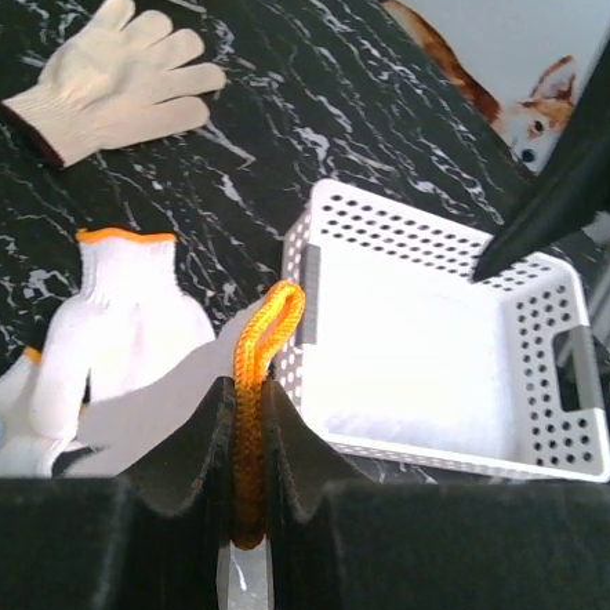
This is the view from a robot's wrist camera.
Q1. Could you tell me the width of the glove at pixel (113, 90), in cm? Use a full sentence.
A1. From the image, the width of the glove at pixel (113, 90) is estimated at 11.8 centimetres.

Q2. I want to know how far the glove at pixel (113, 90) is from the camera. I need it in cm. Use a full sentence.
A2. The image puts the glove at pixel (113, 90) at a depth of 47.5 centimetres.

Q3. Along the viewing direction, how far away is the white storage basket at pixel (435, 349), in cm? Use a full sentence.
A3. In camera coordinates, the white storage basket at pixel (435, 349) has a depth of 52.7 centimetres.

